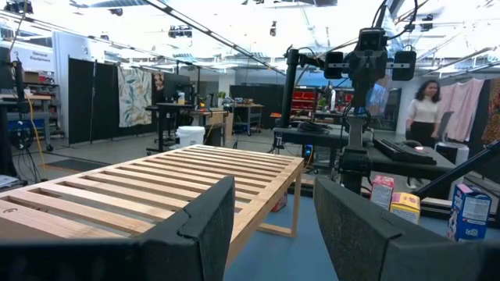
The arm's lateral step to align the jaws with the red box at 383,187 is 18.8 cm to the right.
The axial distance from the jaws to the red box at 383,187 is 24.1 cm.
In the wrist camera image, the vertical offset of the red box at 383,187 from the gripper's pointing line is 14.0 cm down.
